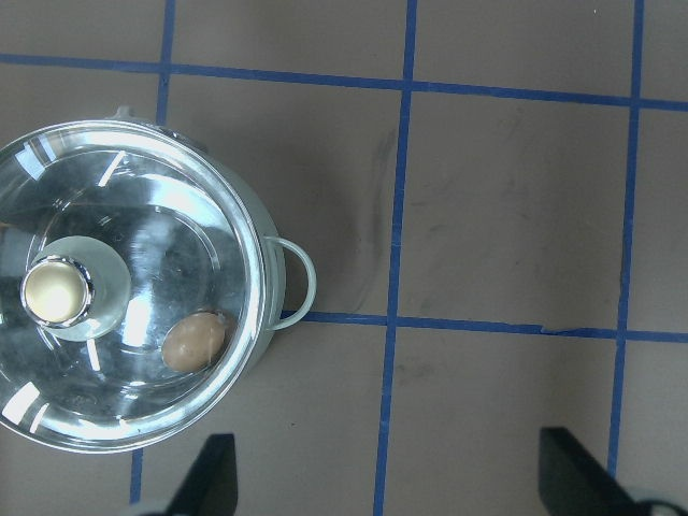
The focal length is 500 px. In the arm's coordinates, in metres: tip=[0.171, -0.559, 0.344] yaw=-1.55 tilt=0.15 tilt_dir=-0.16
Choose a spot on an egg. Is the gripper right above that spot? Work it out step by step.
Egg: pixel (195, 341)
Where the gripper would land: (351, 333)
Gap right in the picture ≈ -0.130 m
Gap up in the picture ≈ 0.006 m
Picture right, in the arm's axes = (cos(yaw), sin(yaw)) = (cos(-1.55), sin(-1.55)) = (0.021, -1.000)
Picture up, in the arm's axes = (-sin(yaw), cos(yaw)) = (1.000, 0.021)
Move = gap right * picture right + gap up * picture up = -0.130 * (0.021, -1.000) + 0.006 * (1.000, 0.021) = (0.003, 0.130) m
Goal = tip + move = (0.171, -0.559) + (0.003, 0.130) = (0.174, -0.429) m
Distance to move = sqrt(0.003^2 + 0.130^2) = 0.130 m
Lined up (within 0.02 m)? 0.130 >= 0.02, so no
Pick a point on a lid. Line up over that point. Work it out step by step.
Lid: pixel (82, 316)
Where the gripper would land: (351, 333)
Gap right in the picture ≈ -0.170 m
Gap up in the picture ≈ 0.033 m
Picture right, in the arm's axes = (cos(yaw), sin(yaw)) = (cos(-1.55), sin(-1.55)) = (0.021, -1.000)
Picture up, in the arm's axes = (-sin(yaw), cos(yaw)) = (1.000, 0.021)
Move = gap right * picture right + gap up * picture up = -0.170 * (0.021, -1.000) + 0.033 * (1.000, 0.021) = (0.029, 0.171) m
Goal = tip + move = (0.171, -0.559) + (0.029, 0.171) = (0.200, -0.388) m
Distance to move = sqrt(0.029^2 + 0.171^2) = 0.173 m
Lined up before the move (within 0.02 m)? 0.173 >= 0.02, so no
